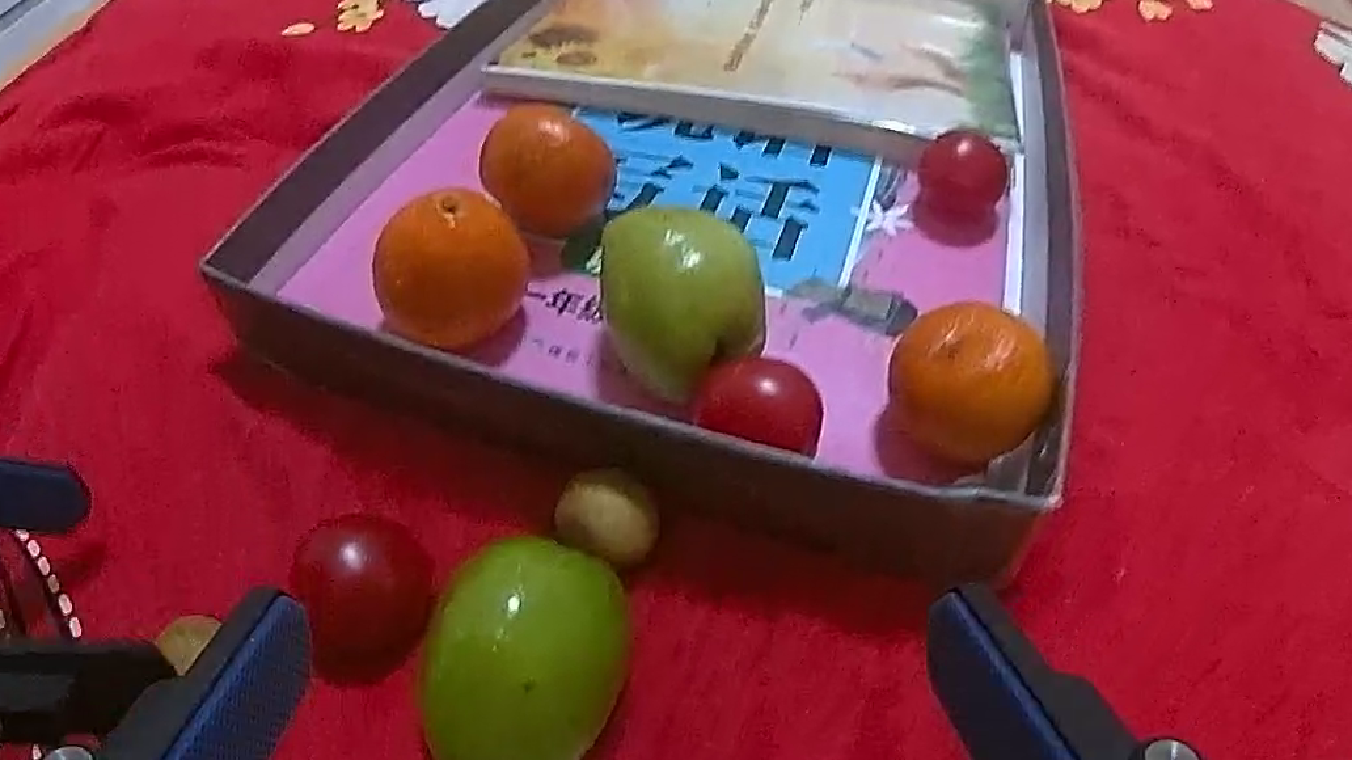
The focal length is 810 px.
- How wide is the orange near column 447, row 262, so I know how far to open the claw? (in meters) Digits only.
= 0.04
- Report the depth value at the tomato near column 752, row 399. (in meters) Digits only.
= 0.17
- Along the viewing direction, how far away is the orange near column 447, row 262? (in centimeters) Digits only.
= 19
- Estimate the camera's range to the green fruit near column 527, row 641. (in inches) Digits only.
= 6
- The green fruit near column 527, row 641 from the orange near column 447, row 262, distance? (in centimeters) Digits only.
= 10
